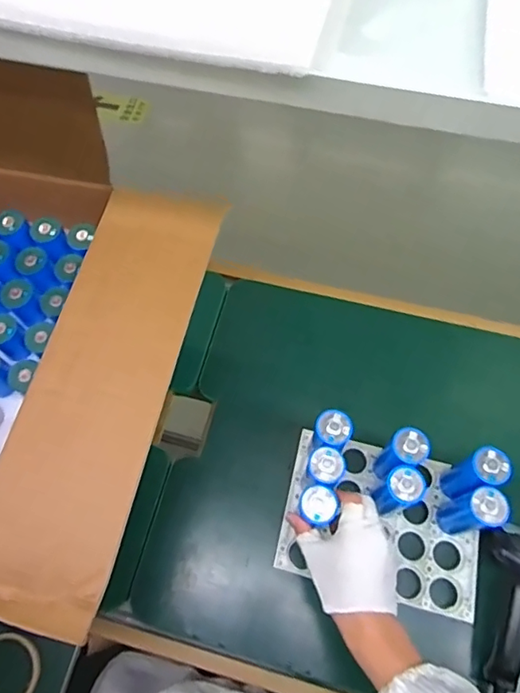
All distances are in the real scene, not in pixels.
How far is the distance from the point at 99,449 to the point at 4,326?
0.232 meters

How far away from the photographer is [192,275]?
57.8 centimetres

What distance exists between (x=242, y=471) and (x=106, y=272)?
0.343 meters

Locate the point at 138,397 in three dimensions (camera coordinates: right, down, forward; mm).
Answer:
(-120, 49, 528)

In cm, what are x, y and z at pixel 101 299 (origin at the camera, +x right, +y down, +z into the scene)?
(-16.9, -5.1, 56.5)

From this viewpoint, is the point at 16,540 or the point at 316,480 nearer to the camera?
the point at 16,540

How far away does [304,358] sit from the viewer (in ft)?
2.772

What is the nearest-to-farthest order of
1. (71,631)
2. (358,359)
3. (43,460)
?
(71,631) < (43,460) < (358,359)

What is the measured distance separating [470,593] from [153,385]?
450 mm

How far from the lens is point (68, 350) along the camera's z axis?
551 mm

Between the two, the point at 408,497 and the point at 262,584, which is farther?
the point at 262,584

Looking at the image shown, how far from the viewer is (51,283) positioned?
26.08 inches

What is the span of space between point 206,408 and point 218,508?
0.452 feet

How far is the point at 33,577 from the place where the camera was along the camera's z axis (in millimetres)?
476

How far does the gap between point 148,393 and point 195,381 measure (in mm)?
265

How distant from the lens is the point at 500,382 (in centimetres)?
79.1

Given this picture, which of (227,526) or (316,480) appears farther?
(227,526)

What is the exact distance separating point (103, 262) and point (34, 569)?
1.004 feet

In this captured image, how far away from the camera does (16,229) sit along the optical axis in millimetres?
694

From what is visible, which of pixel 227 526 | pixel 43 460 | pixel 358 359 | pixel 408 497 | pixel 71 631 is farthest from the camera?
pixel 358 359

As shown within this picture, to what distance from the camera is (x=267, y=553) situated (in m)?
0.710

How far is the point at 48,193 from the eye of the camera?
790 millimetres

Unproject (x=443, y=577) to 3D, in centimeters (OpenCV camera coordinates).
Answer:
(21.8, 27.3, 65.7)
